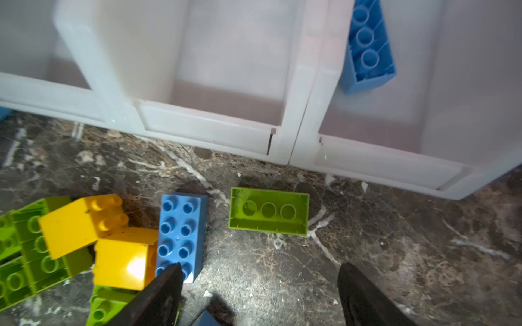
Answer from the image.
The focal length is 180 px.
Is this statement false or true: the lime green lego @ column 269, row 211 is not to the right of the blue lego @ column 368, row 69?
true
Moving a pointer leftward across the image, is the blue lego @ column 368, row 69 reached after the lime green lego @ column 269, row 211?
no
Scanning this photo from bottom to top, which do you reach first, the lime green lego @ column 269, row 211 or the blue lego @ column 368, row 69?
the lime green lego
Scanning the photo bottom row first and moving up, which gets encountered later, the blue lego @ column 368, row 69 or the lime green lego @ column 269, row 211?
the blue lego
